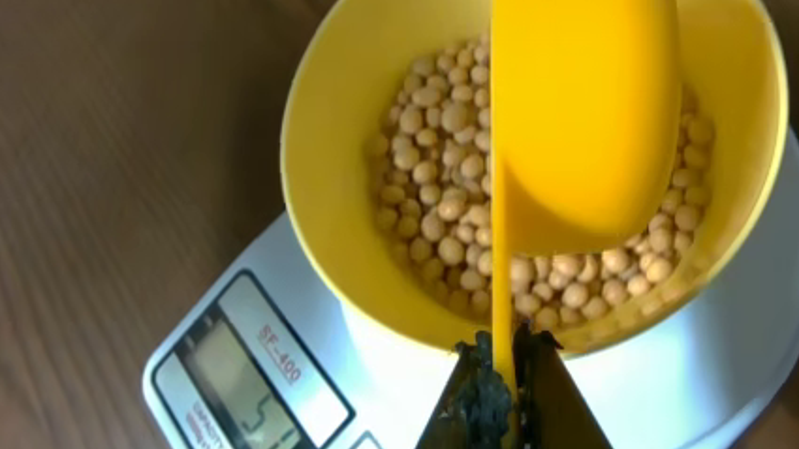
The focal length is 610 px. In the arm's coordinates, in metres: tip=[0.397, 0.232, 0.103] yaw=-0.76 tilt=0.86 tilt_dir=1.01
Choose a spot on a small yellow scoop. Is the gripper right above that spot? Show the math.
Small yellow scoop: at (585, 46)
Going straight down, the gripper lands at: (565, 422)
Error right in the image: about 0.020 m
Error up in the image: about 0.048 m
Image right, in the arm's axes = (cos(yaw), sin(yaw)) = (cos(-0.76), sin(-0.76)) = (0.725, -0.689)
Image up, in the arm's axes = (-sin(yaw), cos(yaw)) = (0.689, 0.725)
Move = error right * image right + error up * image up = 0.020 * (0.725, -0.689) + 0.048 * (0.689, 0.725) = (0.048, 0.021) m
Goal = tip + move = (0.397, 0.232) + (0.048, 0.021) = (0.445, 0.253) m
Length of the move = sqrt(0.048^2 + 0.021^2) = 0.052 m
Lined up (within 0.02 m)? 0.052 >= 0.02, so no
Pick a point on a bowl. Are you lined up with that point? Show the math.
Bowl: at (414, 4)
Going straight down, the gripper lands at: (565, 422)
Error right in the image: about -0.031 m
Error up in the image: about 0.111 m
Image right, in the arm's axes = (cos(yaw), sin(yaw)) = (cos(-0.76), sin(-0.76)) = (0.725, -0.689)
Image up, in the arm's axes = (-sin(yaw), cos(yaw)) = (0.689, 0.725)
Move = error right * image right + error up * image up = -0.031 * (0.725, -0.689) + 0.111 * (0.689, 0.725) = (0.054, 0.102) m
Goal = tip + move = (0.397, 0.232) + (0.054, 0.102) = (0.451, 0.334) m
Length of the move = sqrt(0.054^2 + 0.102^2) = 0.115 m
Lined up (within 0.02 m)? 0.115 >= 0.02, so no
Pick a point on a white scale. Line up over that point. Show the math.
White scale: at (290, 389)
Going straight down, the gripper lands at: (565, 422)
Error right in the image: about -0.087 m
Error up in the image: about 0.009 m
Image right, in the arm's axes = (cos(yaw), sin(yaw)) = (cos(-0.76), sin(-0.76)) = (0.725, -0.689)
Image up, in the arm's axes = (-sin(yaw), cos(yaw)) = (0.689, 0.725)
Move = error right * image right + error up * image up = -0.087 * (0.725, -0.689) + 0.009 * (0.689, 0.725) = (-0.057, 0.066) m
Goal = tip + move = (0.397, 0.232) + (-0.057, 0.066) = (0.340, 0.298) m
Length of the move = sqrt((-0.057)^2 + 0.066^2) = 0.087 m
Lined up before moving (within 0.02 m)? 0.087 >= 0.02, so no
